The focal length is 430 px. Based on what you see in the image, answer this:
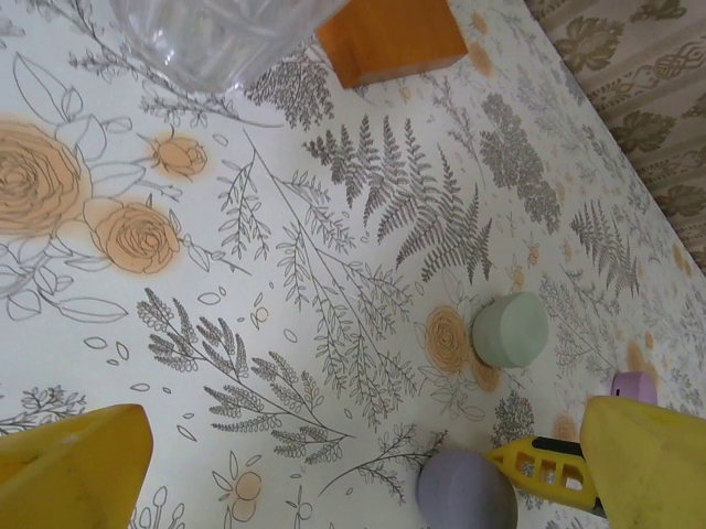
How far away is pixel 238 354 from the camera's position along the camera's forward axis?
175mm

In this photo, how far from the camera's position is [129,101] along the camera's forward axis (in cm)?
16.8

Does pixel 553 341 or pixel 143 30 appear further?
pixel 553 341

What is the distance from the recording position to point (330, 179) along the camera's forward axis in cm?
22.5

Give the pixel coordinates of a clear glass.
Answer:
(215, 33)

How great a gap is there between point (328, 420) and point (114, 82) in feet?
0.546

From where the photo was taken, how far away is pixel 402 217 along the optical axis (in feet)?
0.834

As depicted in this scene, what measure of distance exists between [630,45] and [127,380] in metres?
0.556

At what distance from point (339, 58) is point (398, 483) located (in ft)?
0.749

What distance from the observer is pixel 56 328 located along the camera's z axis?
0.454 ft

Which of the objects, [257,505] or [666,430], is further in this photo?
[257,505]

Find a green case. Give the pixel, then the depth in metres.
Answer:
(511, 328), 0.259 metres

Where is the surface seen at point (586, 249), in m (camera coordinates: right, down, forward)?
(0.221, -0.015, 0.411)

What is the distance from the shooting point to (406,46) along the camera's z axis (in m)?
0.268

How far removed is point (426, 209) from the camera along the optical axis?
0.269 metres

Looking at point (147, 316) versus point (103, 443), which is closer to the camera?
point (103, 443)

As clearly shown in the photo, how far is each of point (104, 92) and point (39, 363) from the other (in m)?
0.101

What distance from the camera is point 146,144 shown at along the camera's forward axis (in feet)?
0.553

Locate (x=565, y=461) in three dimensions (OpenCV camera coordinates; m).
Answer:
(0.102, 0.096, 0.207)

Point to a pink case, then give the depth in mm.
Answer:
(633, 386), 369 mm
